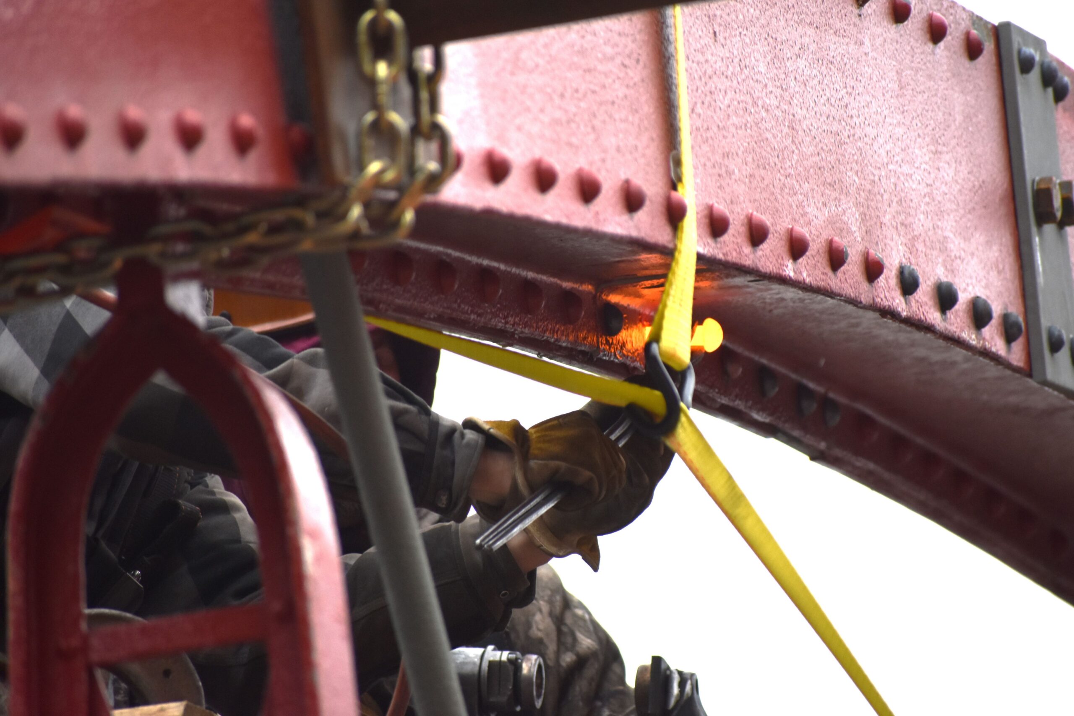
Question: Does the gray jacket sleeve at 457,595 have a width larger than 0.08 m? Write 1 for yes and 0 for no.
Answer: 1

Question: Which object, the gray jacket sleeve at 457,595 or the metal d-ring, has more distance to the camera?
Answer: the gray jacket sleeve

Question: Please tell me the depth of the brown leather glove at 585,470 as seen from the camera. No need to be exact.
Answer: 2.3 m

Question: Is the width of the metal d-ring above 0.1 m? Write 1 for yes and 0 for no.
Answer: 0

